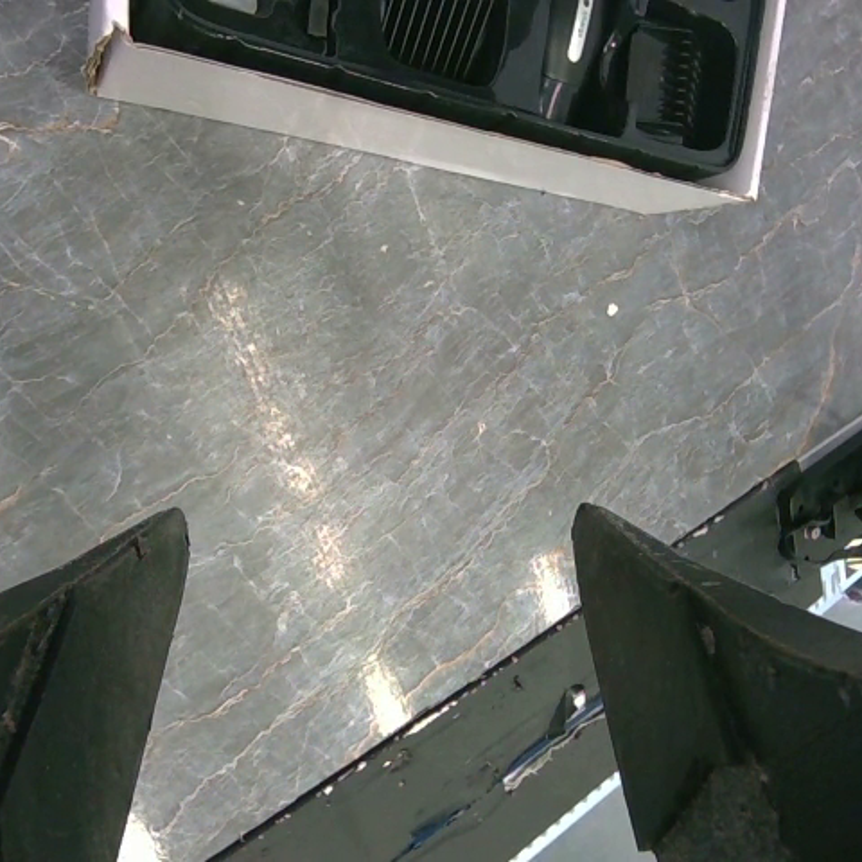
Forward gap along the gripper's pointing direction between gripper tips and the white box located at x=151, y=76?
Around 140 millimetres.
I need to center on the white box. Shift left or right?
Left.
